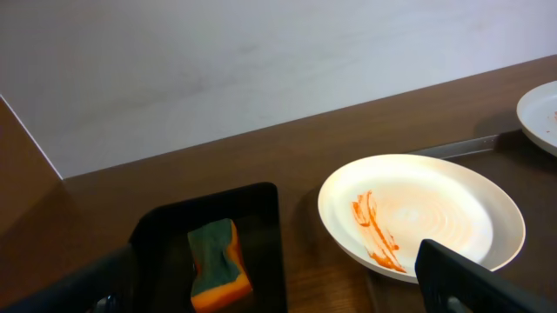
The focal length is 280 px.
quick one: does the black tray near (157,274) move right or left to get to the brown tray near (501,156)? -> right
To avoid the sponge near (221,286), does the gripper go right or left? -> right
